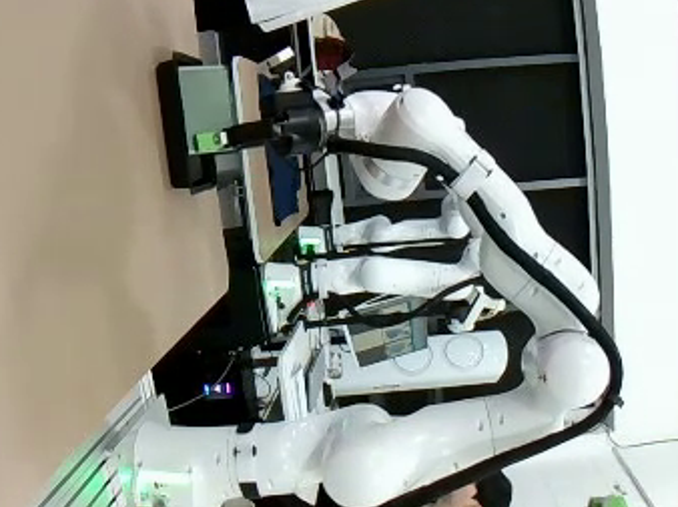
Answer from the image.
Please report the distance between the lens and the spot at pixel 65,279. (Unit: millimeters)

Looks like 601 millimeters.

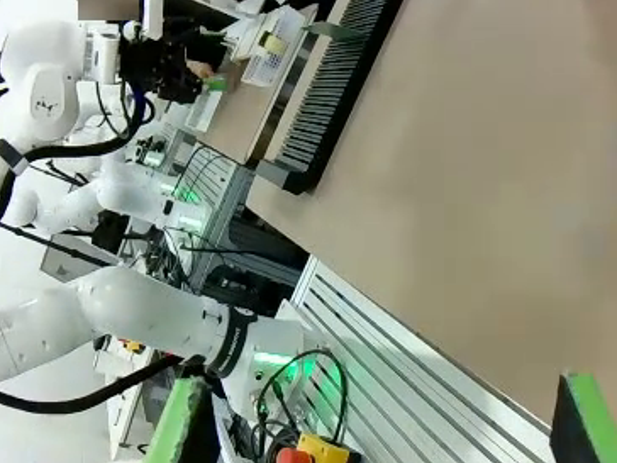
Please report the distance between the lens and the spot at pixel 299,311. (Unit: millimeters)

Looks like 1163 millimeters.

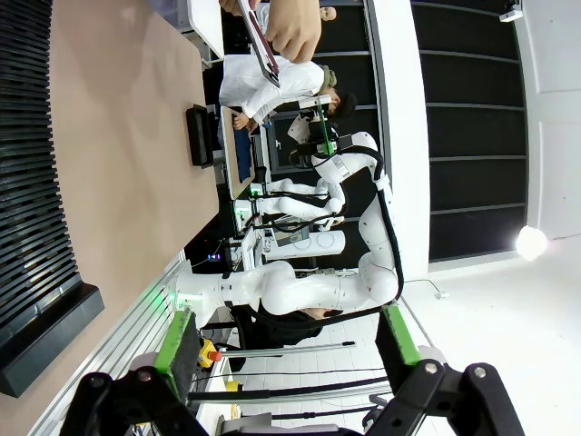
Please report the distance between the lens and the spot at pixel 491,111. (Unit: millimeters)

Looks like 4633 millimeters.

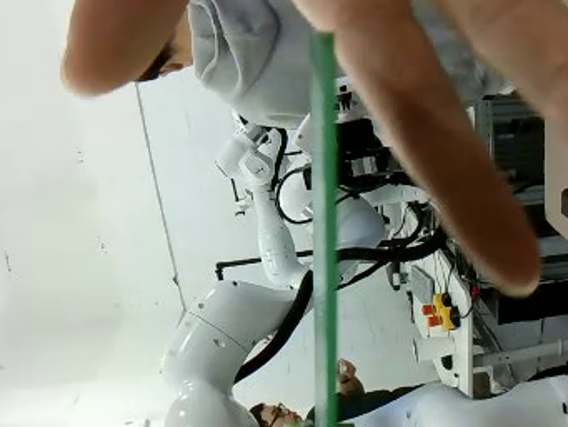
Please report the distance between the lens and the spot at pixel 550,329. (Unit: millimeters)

Looks like 2320 millimeters.

